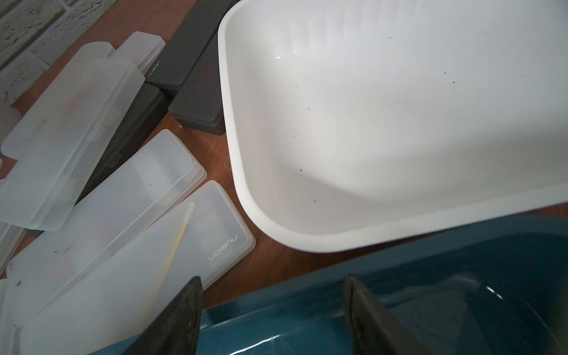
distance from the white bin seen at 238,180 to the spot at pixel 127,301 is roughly 14 cm
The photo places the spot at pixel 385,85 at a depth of 20 cm.
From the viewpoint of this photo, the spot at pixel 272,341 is 14 cm away.
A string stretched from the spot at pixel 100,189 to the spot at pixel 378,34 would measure 34 cm.
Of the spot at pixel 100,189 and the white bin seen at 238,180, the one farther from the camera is the spot at pixel 100,189.
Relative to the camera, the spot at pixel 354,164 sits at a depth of 18 cm.
